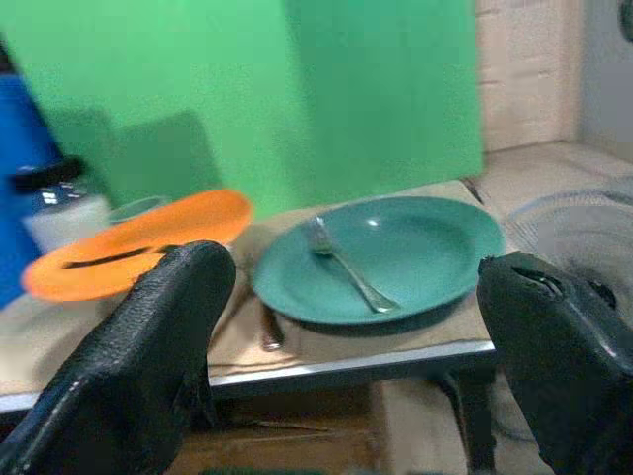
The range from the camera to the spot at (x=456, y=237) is 0.38m.
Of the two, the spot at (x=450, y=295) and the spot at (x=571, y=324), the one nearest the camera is the spot at (x=571, y=324).
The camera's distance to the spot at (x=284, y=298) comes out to 0.36m.
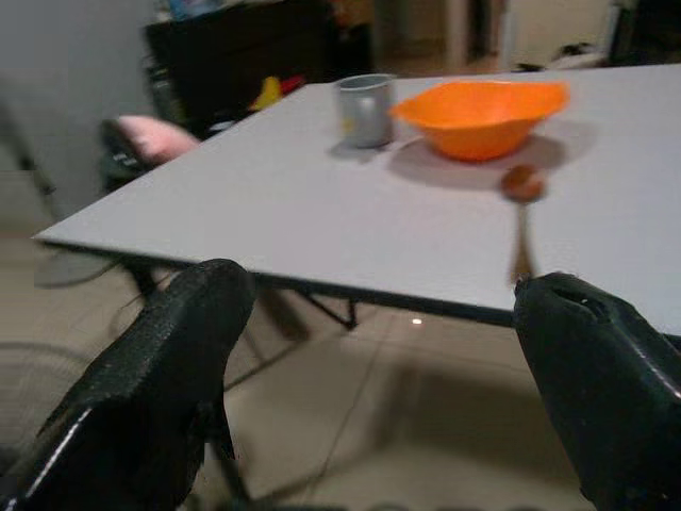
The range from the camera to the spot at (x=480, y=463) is 0.86m.
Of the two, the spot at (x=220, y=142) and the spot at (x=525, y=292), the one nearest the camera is the spot at (x=525, y=292).
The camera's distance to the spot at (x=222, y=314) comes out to 0.09m.
